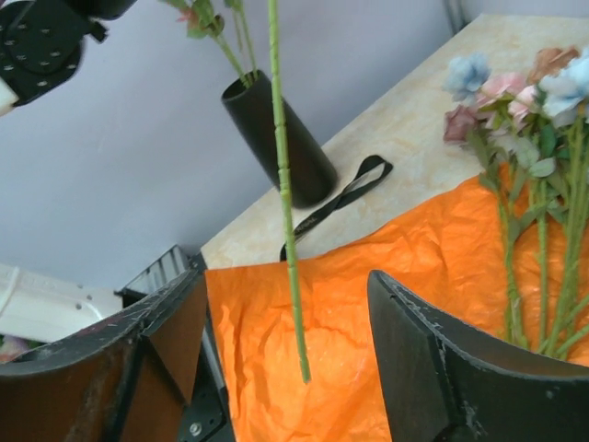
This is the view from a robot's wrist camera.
lateral gap to the black vase near (247,103) (millimetres; count right as positive): -58
fingertip plane to the black vase near (247,103) (millimetres): 384
